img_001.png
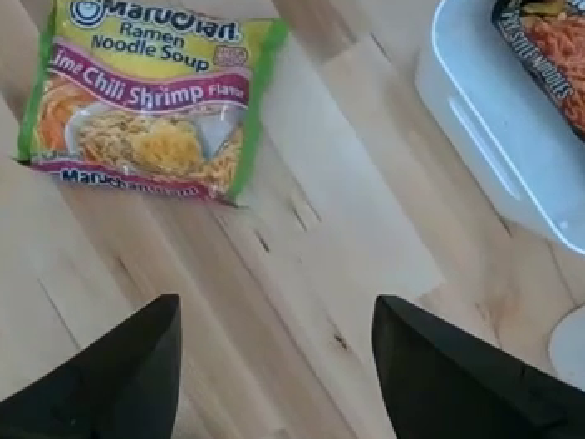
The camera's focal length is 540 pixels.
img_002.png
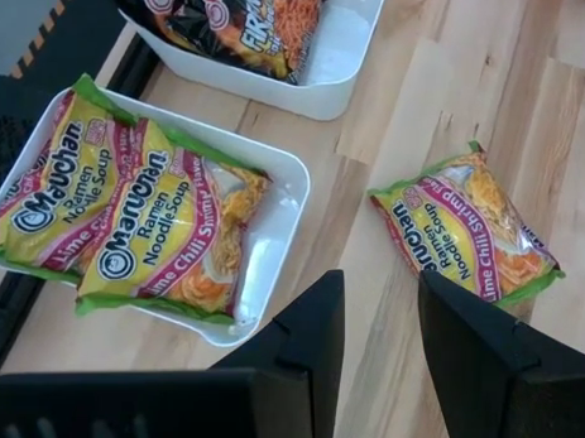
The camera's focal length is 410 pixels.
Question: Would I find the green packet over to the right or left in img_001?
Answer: left

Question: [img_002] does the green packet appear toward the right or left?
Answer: right

